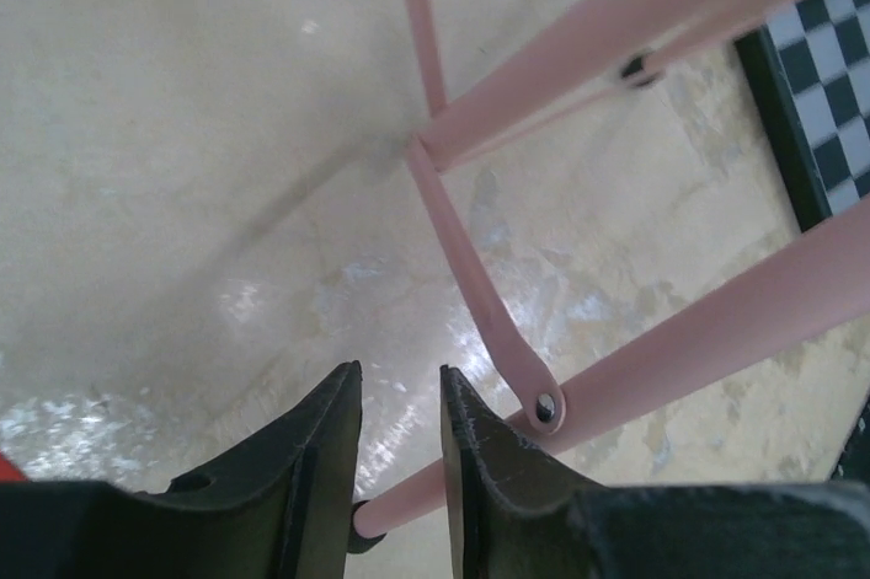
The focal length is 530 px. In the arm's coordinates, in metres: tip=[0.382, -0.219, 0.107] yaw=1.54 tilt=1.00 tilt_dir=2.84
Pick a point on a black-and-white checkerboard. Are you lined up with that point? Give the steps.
Black-and-white checkerboard: pixel (858, 100)
Where the gripper would land if it went straight down: (324, 363)
Error right in the image: about 0.386 m
Error up in the image: about 0.192 m
Image right, in the arm's axes = (cos(yaw), sin(yaw)) = (cos(1.54), sin(1.54)) = (0.031, 1.000)
Image up, in the arm's axes = (-sin(yaw), cos(yaw)) = (-1.000, 0.031)
Move = error right * image right + error up * image up = 0.386 * (0.031, 1.000) + 0.192 * (-1.000, 0.031) = (-0.180, 0.392) m
Goal = tip + move = (0.382, -0.219) + (-0.180, 0.392) = (0.202, 0.173) m
Distance to move = sqrt((-0.180)^2 + 0.392^2) = 0.431 m
Lined up (within 0.02 m)? 0.431 >= 0.02, so no
